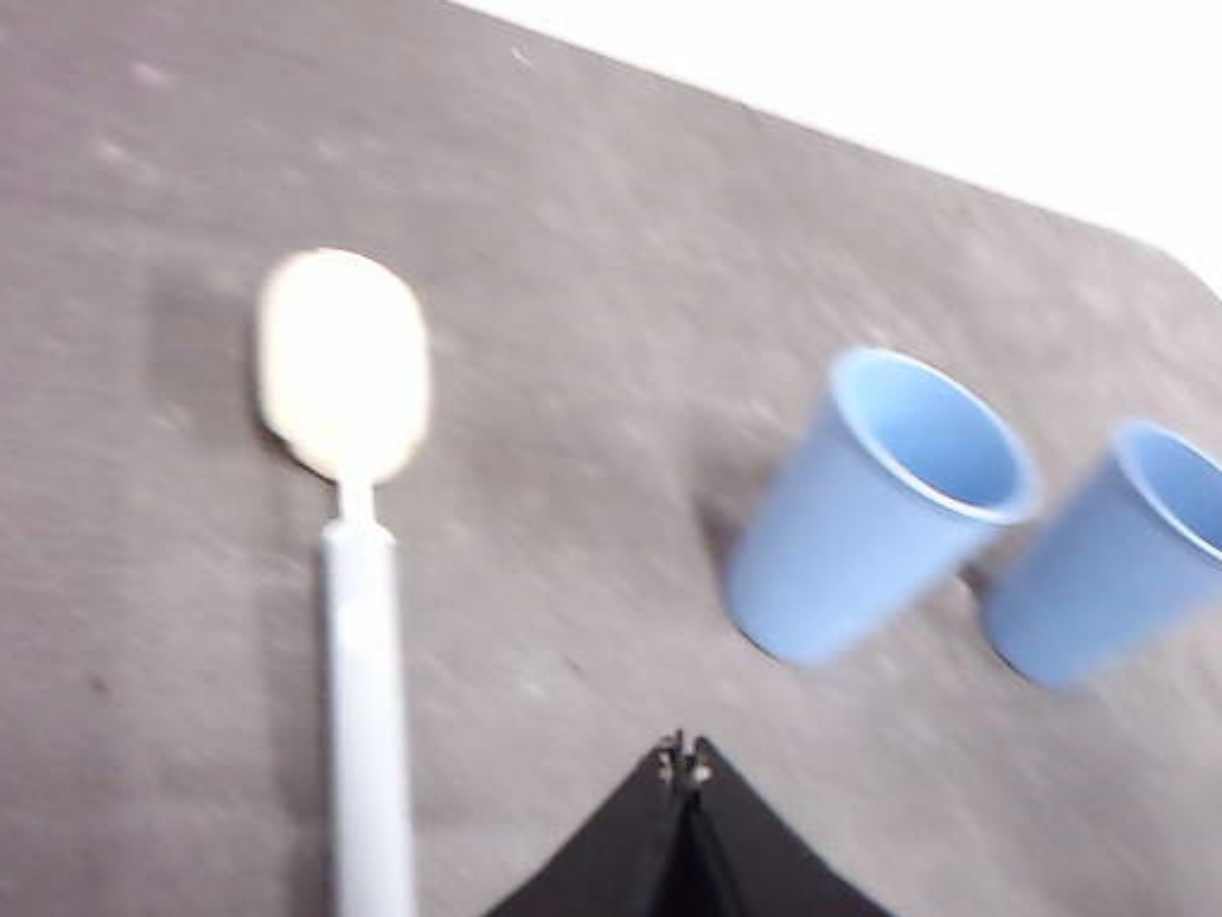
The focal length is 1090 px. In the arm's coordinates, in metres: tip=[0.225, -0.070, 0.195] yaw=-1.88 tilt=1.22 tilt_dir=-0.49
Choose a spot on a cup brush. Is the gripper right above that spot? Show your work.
Cup brush: at (358, 630)
Spot straight below the gripper: below the image
Offset right in the image ≈ -0.030 m
Offset up in the image ≈ 0.153 m
Image right, in the arm's axes = (cos(yaw), sin(yaw)) = (cos(-1.88), sin(-1.88)) = (-0.304, -0.953)
Image up, in the arm's axes = (-sin(yaw), cos(yaw)) = (0.953, -0.304)
Move = offset right × image right + offset up × image up = -0.030 × (-0.304, -0.953) + 0.153 × (0.953, -0.304) = (0.155, -0.018) m
Target = tip + move = (0.225, -0.070) + (0.155, -0.018) = (0.380, -0.088) m
Length of the move = √(0.155² + (-0.018)²) = 0.156 m
Lined up (within 0.02 m)? 0.156 ≥ 0.02, so no
